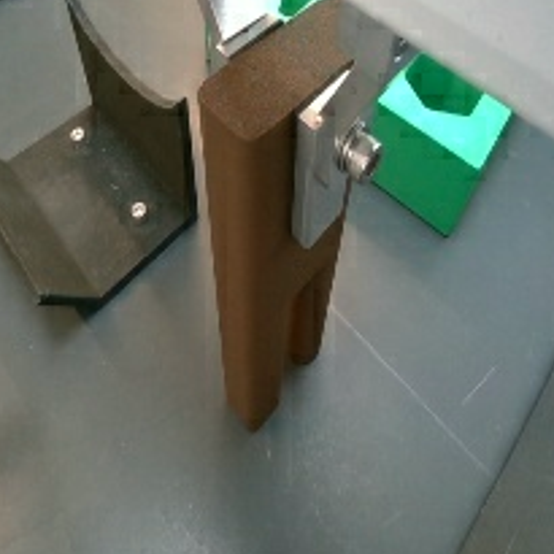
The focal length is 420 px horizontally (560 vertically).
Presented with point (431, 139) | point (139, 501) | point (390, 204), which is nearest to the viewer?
point (139, 501)

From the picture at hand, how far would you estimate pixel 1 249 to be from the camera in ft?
0.872

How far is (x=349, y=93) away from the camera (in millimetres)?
109

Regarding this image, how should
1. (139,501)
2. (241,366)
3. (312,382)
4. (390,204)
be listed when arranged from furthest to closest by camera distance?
(390,204) > (312,382) > (139,501) > (241,366)

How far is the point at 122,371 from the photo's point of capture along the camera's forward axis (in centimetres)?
23.6

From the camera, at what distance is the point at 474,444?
0.758 ft

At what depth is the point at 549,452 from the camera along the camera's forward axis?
0.210 m

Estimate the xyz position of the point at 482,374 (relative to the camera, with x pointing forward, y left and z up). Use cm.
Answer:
(25.0, -12.0, -4.3)

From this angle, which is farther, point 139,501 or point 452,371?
point 452,371

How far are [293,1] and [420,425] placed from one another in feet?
0.868

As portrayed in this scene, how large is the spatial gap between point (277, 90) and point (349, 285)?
0.170m

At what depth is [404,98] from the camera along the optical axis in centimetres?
27.5

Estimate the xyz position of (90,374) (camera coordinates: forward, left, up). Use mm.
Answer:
(234, 105, -41)

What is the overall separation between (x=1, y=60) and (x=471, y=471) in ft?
1.376

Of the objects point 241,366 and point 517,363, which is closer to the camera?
point 241,366

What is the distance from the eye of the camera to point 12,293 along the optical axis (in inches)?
9.94

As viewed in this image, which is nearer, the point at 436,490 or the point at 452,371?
the point at 436,490

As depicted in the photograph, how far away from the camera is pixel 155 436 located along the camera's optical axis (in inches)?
8.71

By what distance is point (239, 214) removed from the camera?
0.123 m

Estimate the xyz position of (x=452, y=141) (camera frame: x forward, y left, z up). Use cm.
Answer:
(26.0, -10.7, 6.2)

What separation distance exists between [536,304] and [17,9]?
0.469 meters

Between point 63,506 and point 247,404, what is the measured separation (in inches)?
3.90

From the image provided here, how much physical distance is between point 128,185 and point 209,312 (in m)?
0.093
